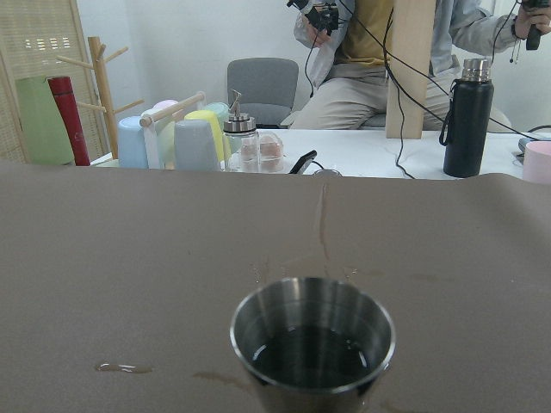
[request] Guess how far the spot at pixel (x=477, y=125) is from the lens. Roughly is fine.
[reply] 77 centimetres
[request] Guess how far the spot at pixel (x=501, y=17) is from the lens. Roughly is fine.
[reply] 125 centimetres
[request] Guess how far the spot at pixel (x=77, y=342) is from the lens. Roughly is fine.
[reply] 28 centimetres
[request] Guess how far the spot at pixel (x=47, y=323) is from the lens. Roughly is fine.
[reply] 30 centimetres
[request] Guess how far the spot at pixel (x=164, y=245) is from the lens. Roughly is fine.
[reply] 40 centimetres
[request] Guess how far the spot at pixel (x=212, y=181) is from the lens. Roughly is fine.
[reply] 56 centimetres
